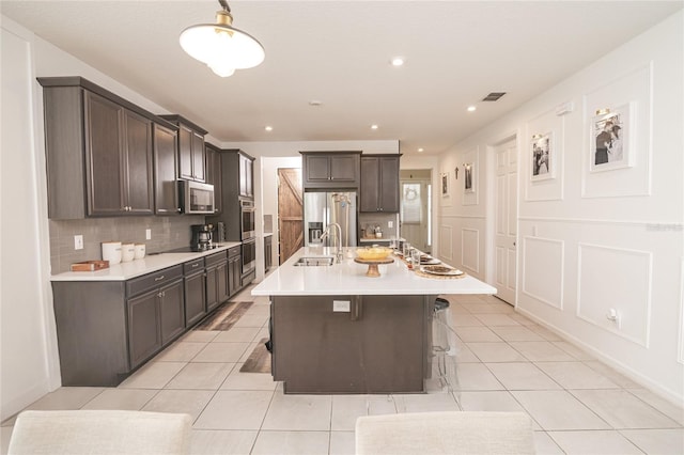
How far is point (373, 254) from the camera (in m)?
2.330
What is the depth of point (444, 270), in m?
2.414
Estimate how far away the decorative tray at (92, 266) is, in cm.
252.3
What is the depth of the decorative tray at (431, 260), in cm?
286.3
